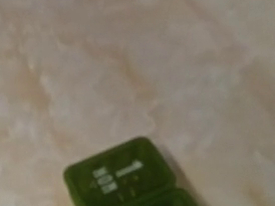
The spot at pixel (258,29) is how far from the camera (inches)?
Approximately 11.8in
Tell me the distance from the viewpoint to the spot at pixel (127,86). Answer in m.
Approximately 0.268m
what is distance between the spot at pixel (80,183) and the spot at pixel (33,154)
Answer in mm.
Approximately 48mm
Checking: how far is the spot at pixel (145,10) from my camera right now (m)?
Approximately 0.312m
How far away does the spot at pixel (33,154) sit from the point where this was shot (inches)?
Approximately 9.4in
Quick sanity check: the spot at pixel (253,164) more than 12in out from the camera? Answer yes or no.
No
